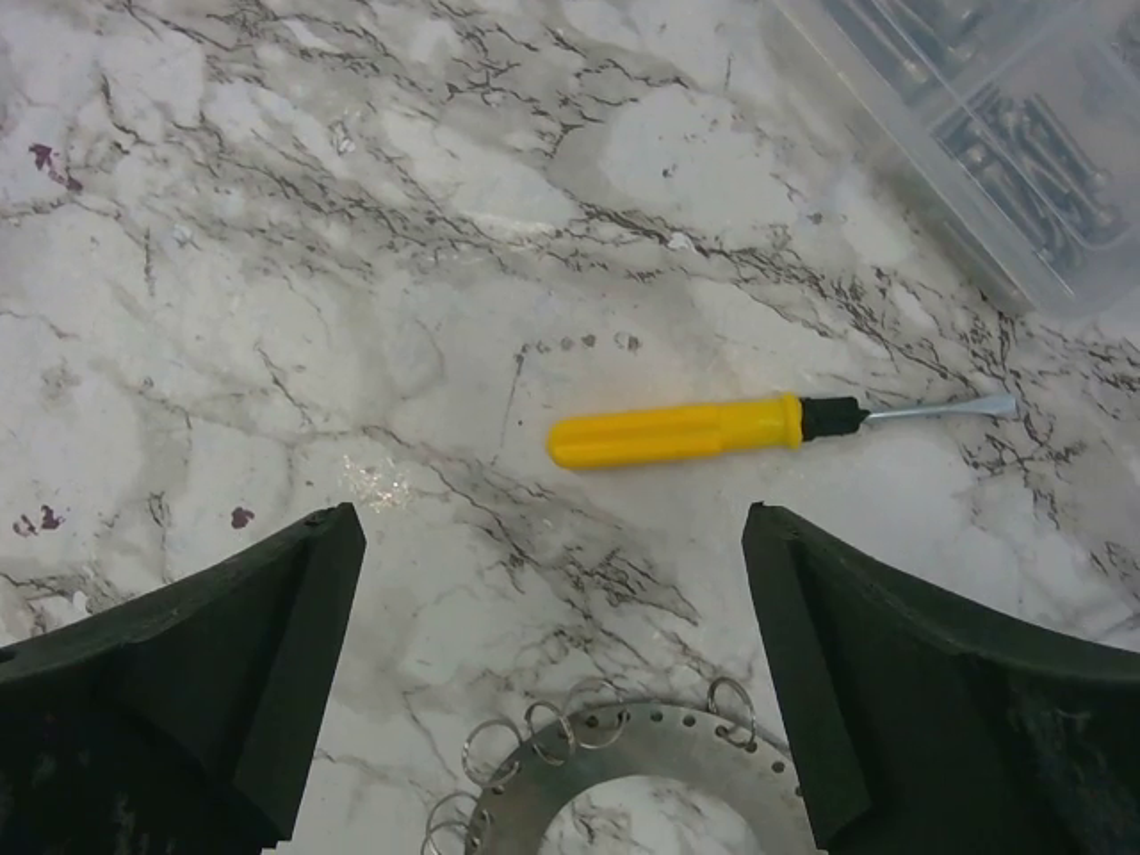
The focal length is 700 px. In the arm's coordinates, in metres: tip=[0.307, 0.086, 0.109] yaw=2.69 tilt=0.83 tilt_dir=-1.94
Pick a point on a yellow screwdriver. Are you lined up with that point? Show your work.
Yellow screwdriver: at (702, 428)
Spot straight below the gripper: (585, 475)
Gap right in the image ≈ 0.039 m
Gap up in the image ≈ 0.017 m
Image right, in the arm's axes = (cos(yaw), sin(yaw)) = (cos(2.69), sin(2.69)) = (-0.900, 0.436)
Image up, in the arm's axes = (-sin(yaw), cos(yaw)) = (-0.436, -0.900)
Move = gap right × image right + gap up × image up = 0.039 × (-0.900, 0.436) + 0.017 × (-0.436, -0.900) = (-0.043, 0.002) m
New position = tip + move = (0.307, 0.086) + (-0.043, 0.002) = (0.264, 0.088) m
Distance to move = √((-0.043)² + 0.002²) = 0.043 m
Lined up (within 0.02 m)? 0.043 ≥ 0.02, so no
